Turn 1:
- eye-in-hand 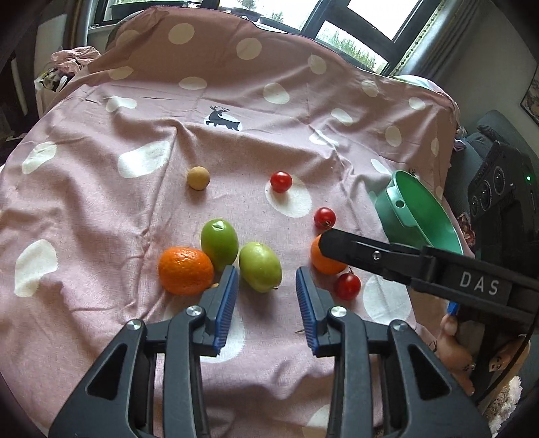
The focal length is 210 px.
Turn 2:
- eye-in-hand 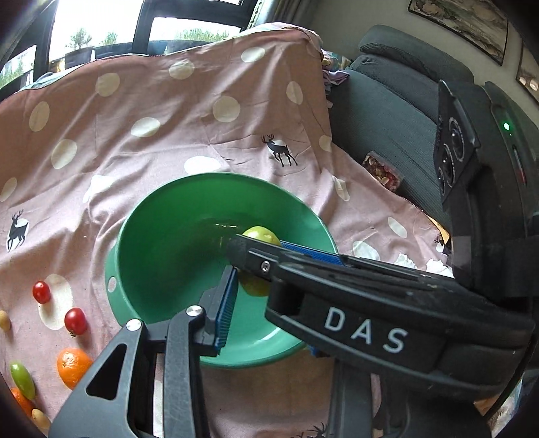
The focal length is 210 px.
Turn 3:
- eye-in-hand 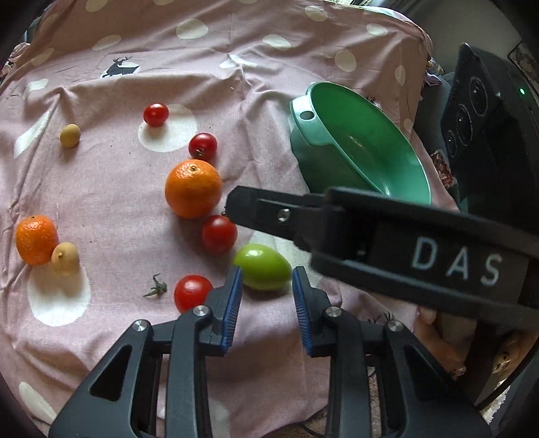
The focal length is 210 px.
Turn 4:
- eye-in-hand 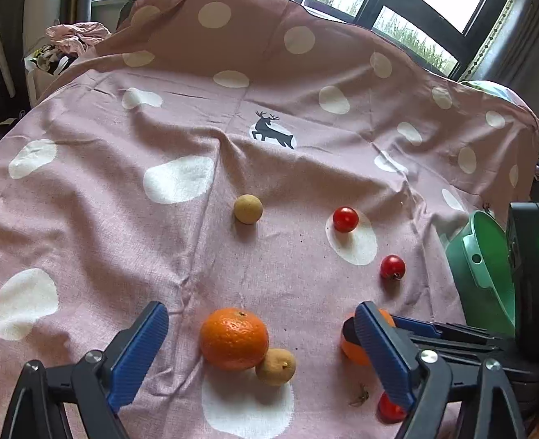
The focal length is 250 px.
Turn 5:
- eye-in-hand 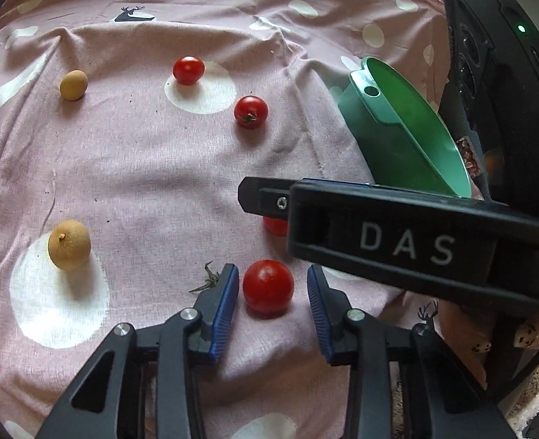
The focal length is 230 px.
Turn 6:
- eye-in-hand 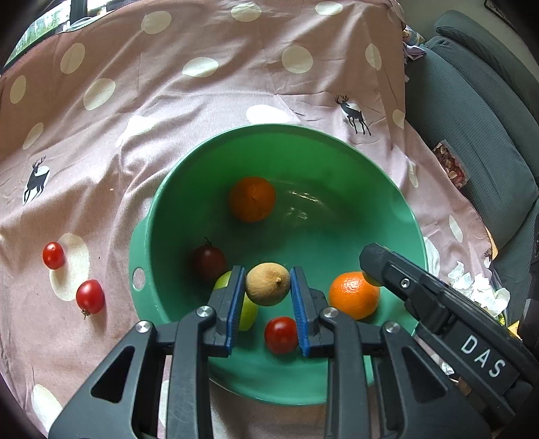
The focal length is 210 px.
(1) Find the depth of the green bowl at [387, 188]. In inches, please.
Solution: 6.7
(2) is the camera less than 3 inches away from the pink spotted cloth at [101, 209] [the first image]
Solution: nope
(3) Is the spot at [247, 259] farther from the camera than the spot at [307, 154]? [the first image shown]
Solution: nope
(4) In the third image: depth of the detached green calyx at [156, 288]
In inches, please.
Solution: 5.1
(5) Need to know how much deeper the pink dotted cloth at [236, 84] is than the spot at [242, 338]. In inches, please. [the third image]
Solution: 4.3
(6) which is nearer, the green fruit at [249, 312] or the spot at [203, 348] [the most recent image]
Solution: spot at [203, 348]
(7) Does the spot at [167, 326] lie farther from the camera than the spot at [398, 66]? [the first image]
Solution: nope
